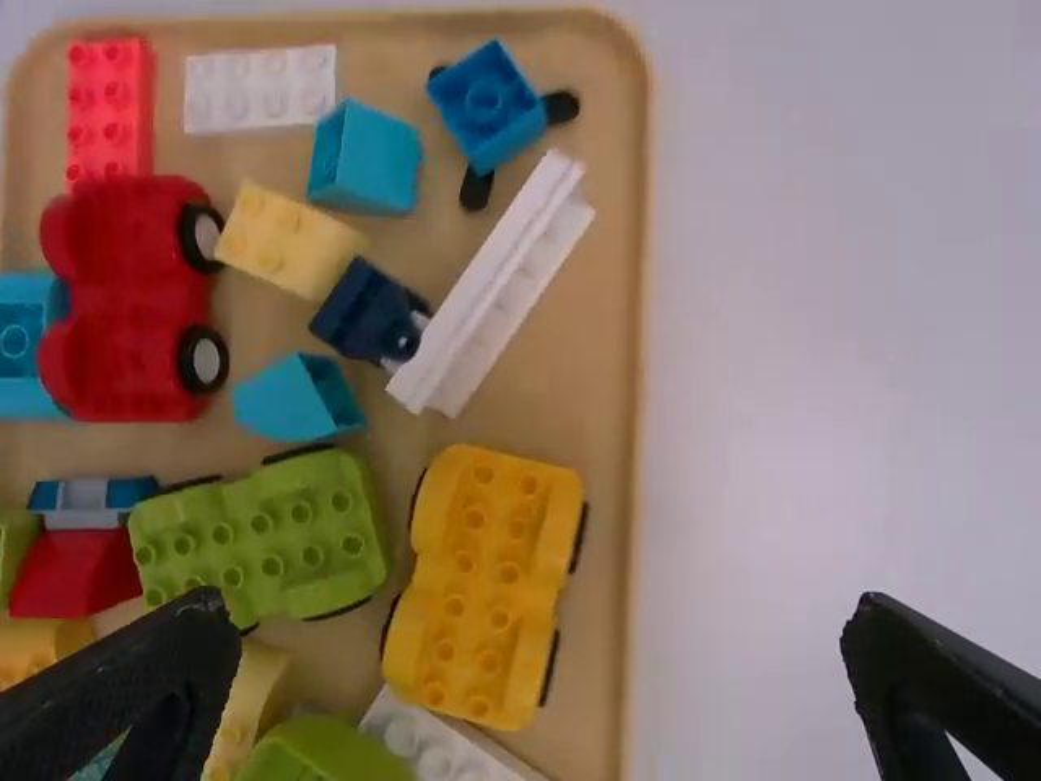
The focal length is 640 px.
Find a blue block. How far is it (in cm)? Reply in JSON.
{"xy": [490, 101], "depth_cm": 22.6}
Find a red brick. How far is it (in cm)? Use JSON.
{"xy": [108, 106], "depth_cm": 25.9}
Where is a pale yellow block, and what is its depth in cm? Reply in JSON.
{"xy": [290, 243], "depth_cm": 23.6}
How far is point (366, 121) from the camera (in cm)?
22.8
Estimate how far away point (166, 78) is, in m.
0.266
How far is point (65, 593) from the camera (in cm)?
23.3
